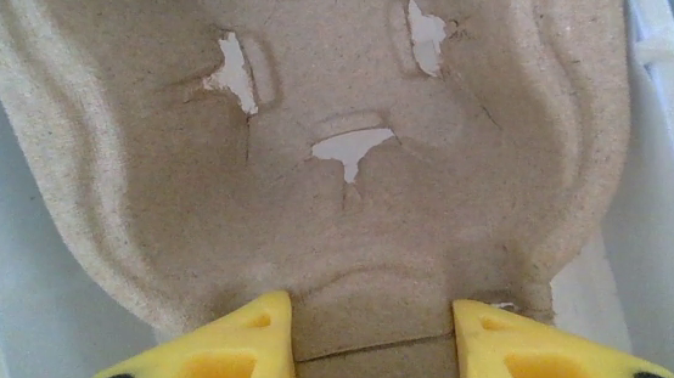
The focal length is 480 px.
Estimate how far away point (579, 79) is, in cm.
8.2
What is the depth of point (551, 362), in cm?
7.1
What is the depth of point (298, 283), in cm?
9.1
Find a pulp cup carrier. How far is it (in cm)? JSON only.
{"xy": [350, 97], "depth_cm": 11.9}
